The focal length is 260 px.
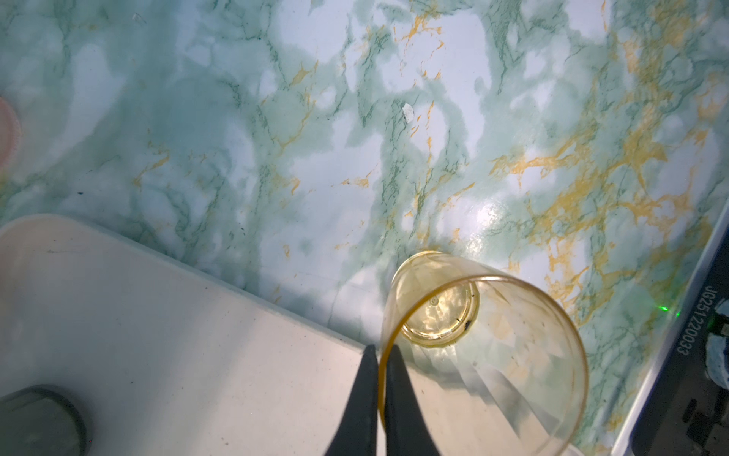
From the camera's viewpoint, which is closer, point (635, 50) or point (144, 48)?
point (144, 48)

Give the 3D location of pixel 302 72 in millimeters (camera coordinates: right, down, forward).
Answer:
(-48, -80, 157)

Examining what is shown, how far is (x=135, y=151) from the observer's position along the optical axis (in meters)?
0.152

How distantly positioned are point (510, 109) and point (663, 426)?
0.217 meters

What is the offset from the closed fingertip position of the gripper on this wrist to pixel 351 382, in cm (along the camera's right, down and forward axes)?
(-1.7, 4.9, 6.6)

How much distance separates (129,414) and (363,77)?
0.772 feet

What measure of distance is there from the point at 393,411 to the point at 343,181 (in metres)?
0.118

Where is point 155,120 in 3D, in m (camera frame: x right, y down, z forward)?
(-0.135, -0.050, 0.152)

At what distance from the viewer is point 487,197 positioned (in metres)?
0.166

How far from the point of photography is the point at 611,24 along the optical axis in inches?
6.69

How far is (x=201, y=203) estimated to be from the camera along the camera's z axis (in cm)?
15.5

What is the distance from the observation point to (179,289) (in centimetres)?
15.2

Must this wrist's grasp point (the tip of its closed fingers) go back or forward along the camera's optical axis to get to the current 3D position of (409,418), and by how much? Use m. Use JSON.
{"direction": "back", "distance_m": 0.032}

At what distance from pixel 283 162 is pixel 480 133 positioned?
0.126 metres

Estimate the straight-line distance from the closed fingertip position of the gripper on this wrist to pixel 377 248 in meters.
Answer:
0.074

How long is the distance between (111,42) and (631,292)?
0.361 meters

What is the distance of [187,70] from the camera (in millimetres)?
153

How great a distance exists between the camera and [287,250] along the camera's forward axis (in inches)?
6.25

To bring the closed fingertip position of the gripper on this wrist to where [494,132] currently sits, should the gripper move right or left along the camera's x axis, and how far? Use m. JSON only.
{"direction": "right", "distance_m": 0.074}

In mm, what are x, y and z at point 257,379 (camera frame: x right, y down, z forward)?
(-75, 96, 156)

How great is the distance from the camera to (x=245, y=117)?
0.156m

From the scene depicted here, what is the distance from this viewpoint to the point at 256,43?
155 mm

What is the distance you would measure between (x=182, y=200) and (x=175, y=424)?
12.6 cm
